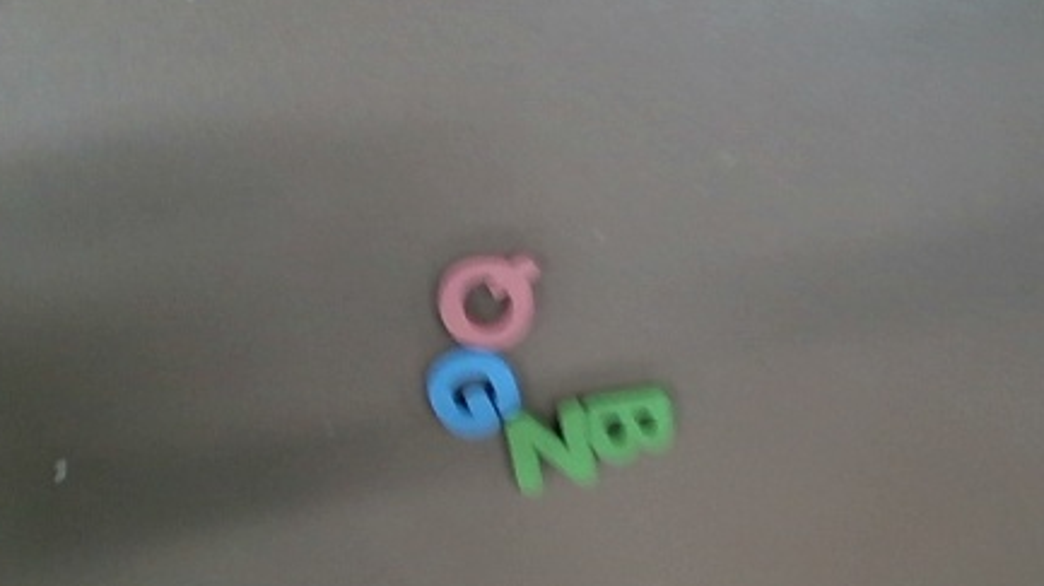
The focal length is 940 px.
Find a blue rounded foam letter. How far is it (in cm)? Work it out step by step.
Position in the image: (471, 384)
Endpoints: (427, 393), (519, 393)
Span in the image = 519 - 427 = 92 px
True span: about 3.3 cm
Distance = focal length * true span / span in the image = 940 * 3.3 / 92 = 33.7 cm
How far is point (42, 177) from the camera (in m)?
0.312
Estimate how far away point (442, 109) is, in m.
0.318
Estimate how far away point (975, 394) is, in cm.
36.7
